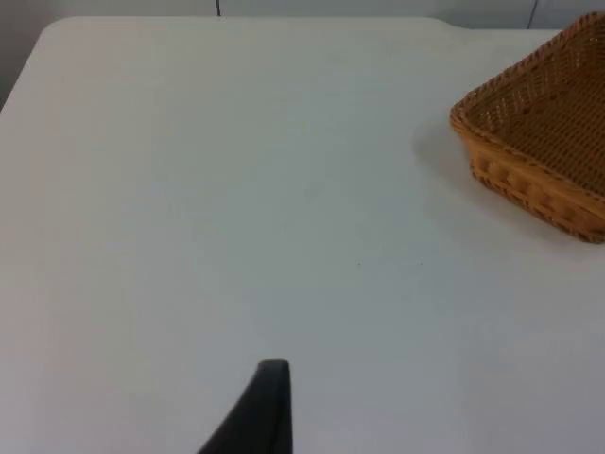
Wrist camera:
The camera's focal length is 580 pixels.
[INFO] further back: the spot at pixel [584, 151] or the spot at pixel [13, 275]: the spot at pixel [584, 151]
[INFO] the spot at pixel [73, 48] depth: 715 millimeters
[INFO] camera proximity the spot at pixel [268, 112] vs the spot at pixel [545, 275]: the spot at pixel [545, 275]
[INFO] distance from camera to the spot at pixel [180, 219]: 529 millimeters
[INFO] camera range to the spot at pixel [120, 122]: 620 millimeters
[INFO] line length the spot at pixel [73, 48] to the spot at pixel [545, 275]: 596 millimeters
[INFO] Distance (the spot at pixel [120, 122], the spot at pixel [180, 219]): 163 millimeters
